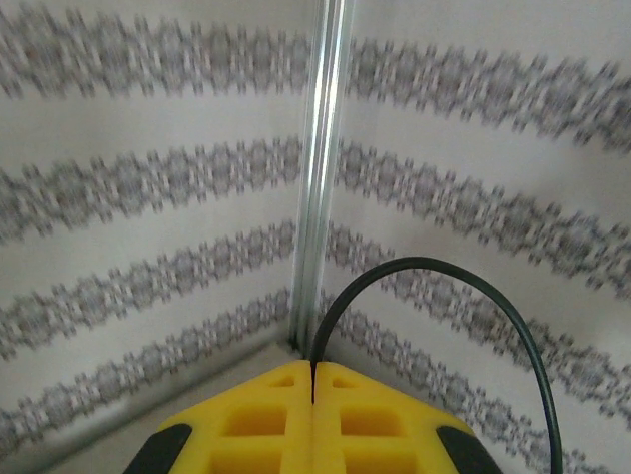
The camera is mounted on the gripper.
Operator: In three-dimensional space, how far apart are the point at [529, 90] and the point at [148, 315]? (in millimetres) Number only.
Robot: 521
Operator: please estimate depth for the point at [447, 84]
(in millimetres) Number only.
Robot: 455
Operator: What distance is the point at [148, 315] from the camera at? (in millimetres) Number only.
Robot: 521
Operator: Estimate how far from the lens the point at [466, 354] is. (in millimetres) Number only.
Robot: 528
